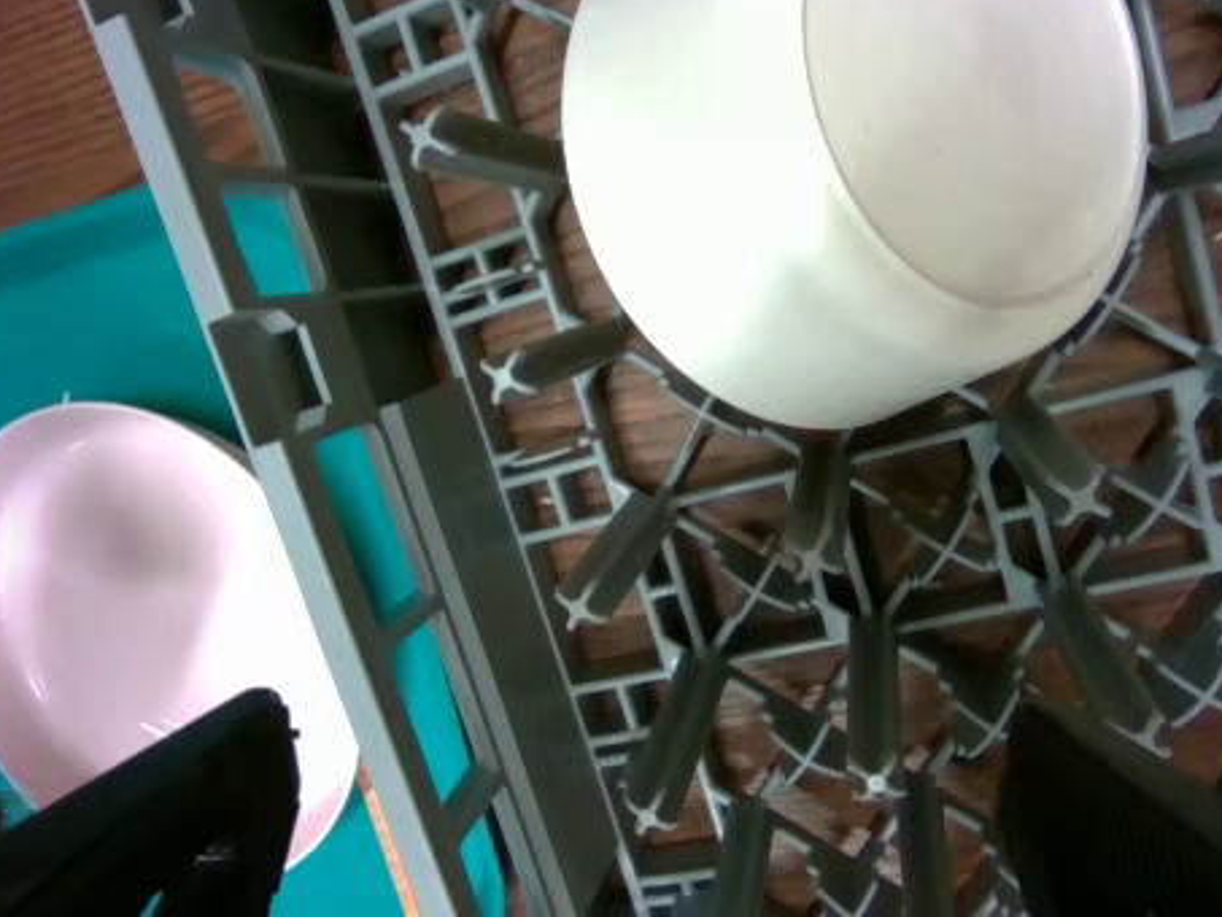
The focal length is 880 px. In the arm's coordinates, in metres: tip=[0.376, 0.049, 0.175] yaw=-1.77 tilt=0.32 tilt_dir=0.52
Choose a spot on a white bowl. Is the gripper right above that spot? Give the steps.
White bowl: pixel (856, 109)
Going straight down, the gripper lands at: (771, 440)
Gap right in the image ≈ 0.019 m
Gap up in the image ≈ 0.075 m
Image right, in the arm's axes = (cos(yaw), sin(yaw)) = (cos(-1.77), sin(-1.77)) = (-0.198, -0.980)
Image up, in the arm's axes = (-sin(yaw), cos(yaw)) = (0.980, -0.198)
Move = gap right · image right + gap up · image up = 0.019 · (-0.198, -0.980) + 0.075 · (0.980, -0.198) = (0.070, -0.033) m
Goal = tip + move = (0.376, 0.049) + (0.070, -0.033) = (0.446, 0.016) m
Distance to move = √(0.070² + (-0.033)²) = 0.077 m
Lined up (within 0.02 m)? 0.077 ≥ 0.02, so no
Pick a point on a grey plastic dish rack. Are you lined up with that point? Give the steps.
Grey plastic dish rack: pixel (238, 14)
Going straight down, the gripper lands at: (771, 440)
Gap right in the image ≈ -0.132 m
Gap up in the image ≈ 0.112 m
Image right, in the arm's axes = (cos(yaw), sin(yaw)) = (cos(-1.77), sin(-1.77)) = (-0.198, -0.980)
Image up, in the arm's axes = (-sin(yaw), cos(yaw)) = (0.980, -0.198)
Move = gap right · image right + gap up · image up = -0.132 · (-0.198, -0.980) + 0.112 · (0.980, -0.198) = (0.136, 0.107) m
Goal = tip + move = (0.376, 0.049) + (0.136, 0.107) = (0.512, 0.156) m
Distance to move = √(0.136² + 0.107²) = 0.173 m
Lined up (within 0.02 m)? 0.173 ≥ 0.02, so no
